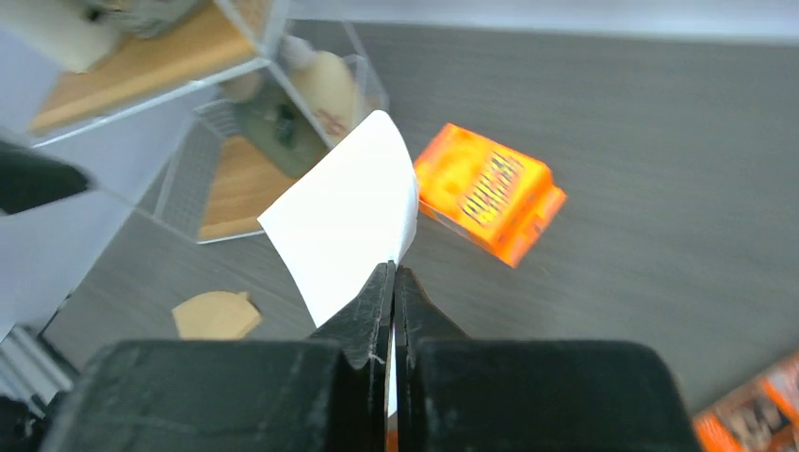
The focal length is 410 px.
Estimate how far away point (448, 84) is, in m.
0.580
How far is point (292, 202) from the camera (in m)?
0.154
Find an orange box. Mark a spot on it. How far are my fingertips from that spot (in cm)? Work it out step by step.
Where the fingertips would meet: at (393, 273), depth ≈ 14.9 cm
Orange box: at (489, 193), depth ≈ 43.2 cm
Forward = object depth - fingertip depth = 43.2 - 14.9 = 28.3 cm
Right of the fingertips ≈ 9.6 cm
Down from the fingertips ≈ -5.3 cm
Total distance = √(forward² + right² + down²) = √(28.3² + 9.6² + (-5.3)²) = 30.4 cm
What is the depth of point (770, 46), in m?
0.436
